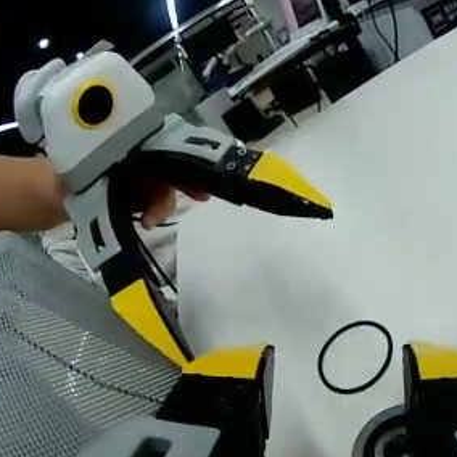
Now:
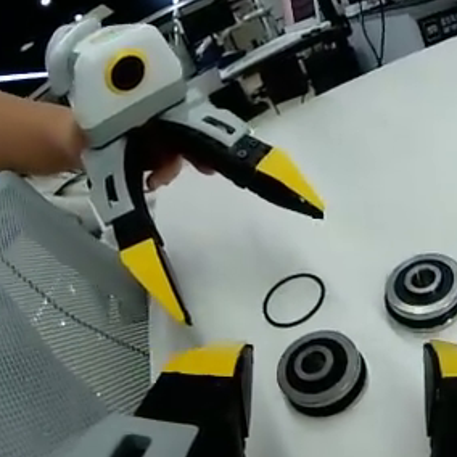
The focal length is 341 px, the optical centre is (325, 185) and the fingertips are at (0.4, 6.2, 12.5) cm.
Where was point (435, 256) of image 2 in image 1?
out of view
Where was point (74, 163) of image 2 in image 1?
[64, 213]
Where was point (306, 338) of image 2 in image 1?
[383, 416]
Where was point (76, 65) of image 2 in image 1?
[42, 106]
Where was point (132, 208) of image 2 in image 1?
[119, 249]
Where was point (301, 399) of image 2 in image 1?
out of view
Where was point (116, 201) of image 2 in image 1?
[103, 246]
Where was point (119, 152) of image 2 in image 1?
[102, 192]
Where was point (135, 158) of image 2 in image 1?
[121, 196]
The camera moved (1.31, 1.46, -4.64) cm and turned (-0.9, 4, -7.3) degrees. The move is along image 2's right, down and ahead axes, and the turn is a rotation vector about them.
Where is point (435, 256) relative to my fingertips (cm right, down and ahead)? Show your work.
Match in image 1: out of view, so can't triangulate
Depth by eye ≈ 17.8 cm
Right of the camera ≈ 6.0 cm
Down from the camera ≈ 3.9 cm
Offset = (right, down, depth) - fingertips = (6.0, 3.9, 17.8) - (0.4, 6.2, 12.5) = (5.6, -2.3, 5.3) cm
Would the fingertips close on that exact spot? no
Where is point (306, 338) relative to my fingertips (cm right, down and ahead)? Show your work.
Match in image 1: (383, 416)
Lens distortion: too large to triangulate
Depth by eye ≈ 16.3 cm
Right of the camera ≈ -1.0 cm
Down from the camera ≈ 7.9 cm
Offset = (right, down, depth) - fingertips = (-1.0, 7.9, 16.3) - (0.4, 6.2, 12.5) = (-1.4, 1.7, 3.8) cm
Would the fingertips close on that exact spot? no
